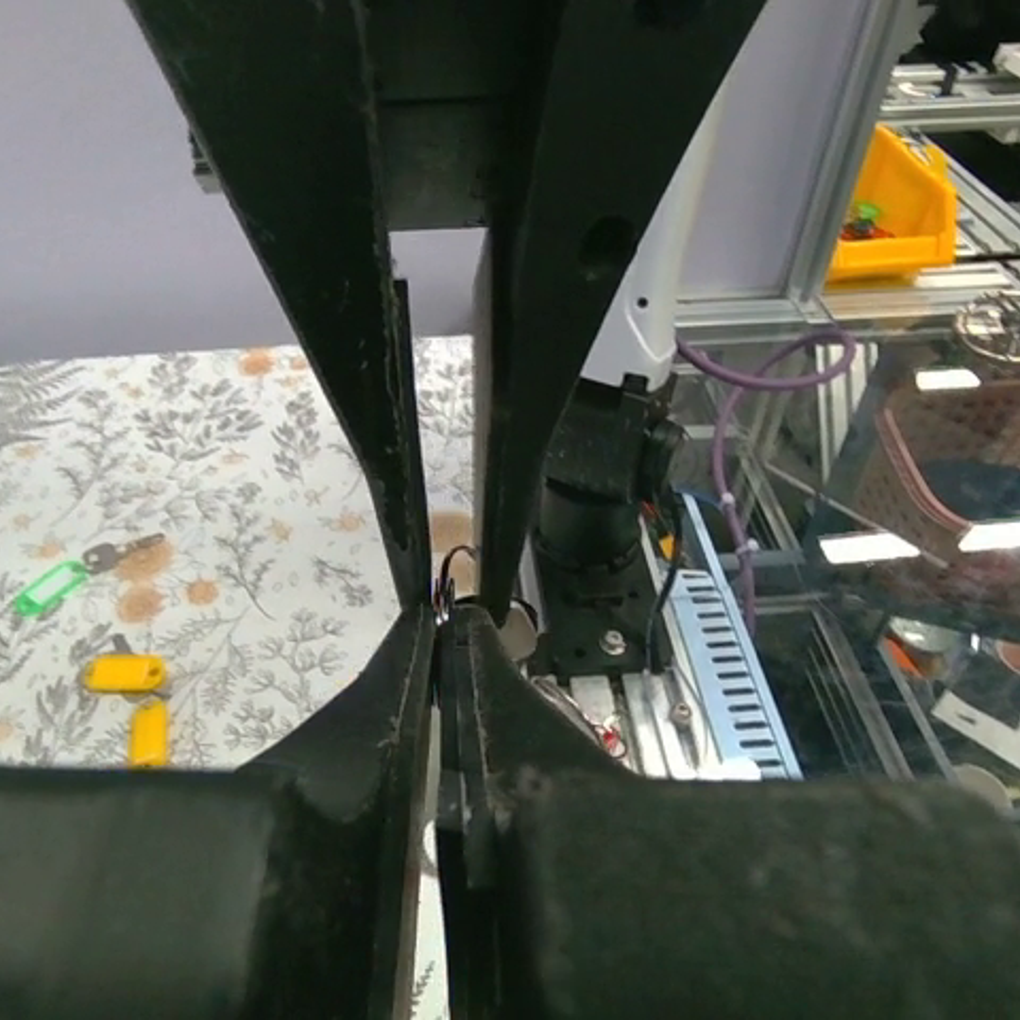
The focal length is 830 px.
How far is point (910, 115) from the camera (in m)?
1.065
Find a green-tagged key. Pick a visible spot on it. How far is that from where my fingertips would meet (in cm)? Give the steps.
Where the fingertips would meet: at (434, 624), depth ≈ 14.9 cm
Green-tagged key: at (52, 589), depth ≈ 52.9 cm
Ahead = object depth - fingertip depth = 52.9 - 14.9 = 38.0 cm
Right of the fingertips ≈ -25.6 cm
Down from the fingertips ≈ 2.6 cm
Total distance = sqrt(ahead^2 + right^2 + down^2) = sqrt(38.0^2 + (-25.6)^2 + 2.6^2) = 45.9 cm
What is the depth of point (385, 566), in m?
0.537
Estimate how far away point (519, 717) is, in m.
0.092
